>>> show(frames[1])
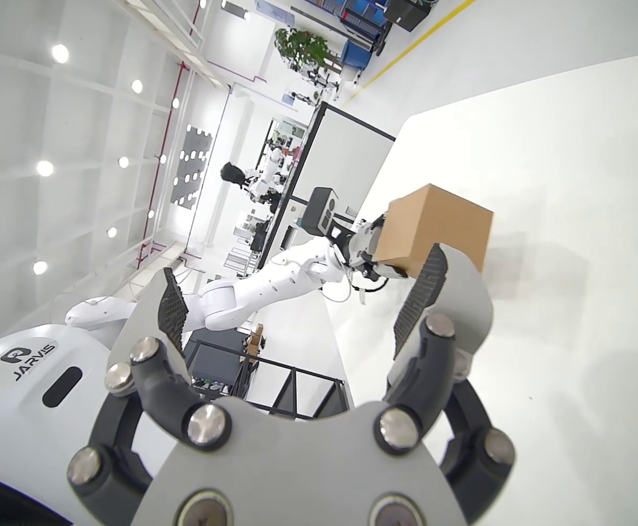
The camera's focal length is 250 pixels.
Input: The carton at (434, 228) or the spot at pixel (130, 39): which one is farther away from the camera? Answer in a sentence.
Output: The spot at pixel (130, 39) is deeper.
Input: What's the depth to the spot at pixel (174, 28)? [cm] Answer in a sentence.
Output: It's about 401 centimetres away.
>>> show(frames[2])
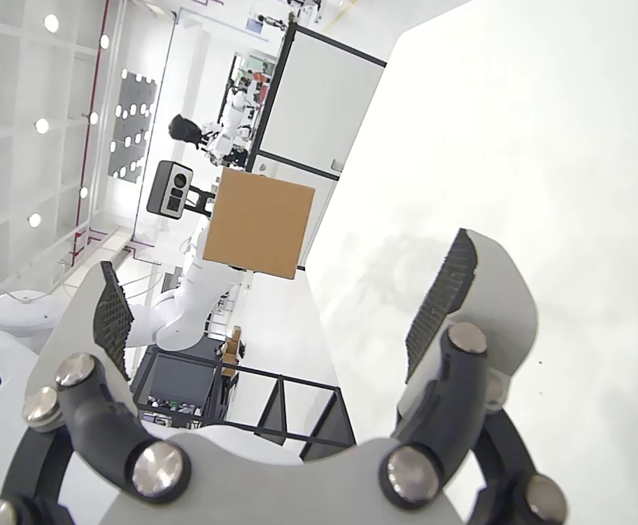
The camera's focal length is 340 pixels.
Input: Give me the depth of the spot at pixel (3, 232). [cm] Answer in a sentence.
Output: I'd estimate 441 centimetres.
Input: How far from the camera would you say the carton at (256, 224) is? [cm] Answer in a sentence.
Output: The carton at (256, 224) sits about 28 centimetres away.
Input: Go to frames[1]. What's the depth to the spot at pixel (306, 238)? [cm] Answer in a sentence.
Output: I'd estimate 109 centimetres.
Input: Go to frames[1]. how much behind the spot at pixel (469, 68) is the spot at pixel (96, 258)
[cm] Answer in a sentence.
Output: It's 324 centimetres deeper.
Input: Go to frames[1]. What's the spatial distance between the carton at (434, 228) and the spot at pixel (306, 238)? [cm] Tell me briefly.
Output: Around 86 centimetres.
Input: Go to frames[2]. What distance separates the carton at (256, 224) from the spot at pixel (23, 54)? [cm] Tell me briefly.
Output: Best guess: 600 centimetres.
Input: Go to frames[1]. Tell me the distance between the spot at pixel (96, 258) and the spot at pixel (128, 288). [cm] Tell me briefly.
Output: About 100 centimetres, straight-line.
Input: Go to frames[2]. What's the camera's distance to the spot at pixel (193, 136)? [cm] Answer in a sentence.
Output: Its depth is about 224 centimetres.
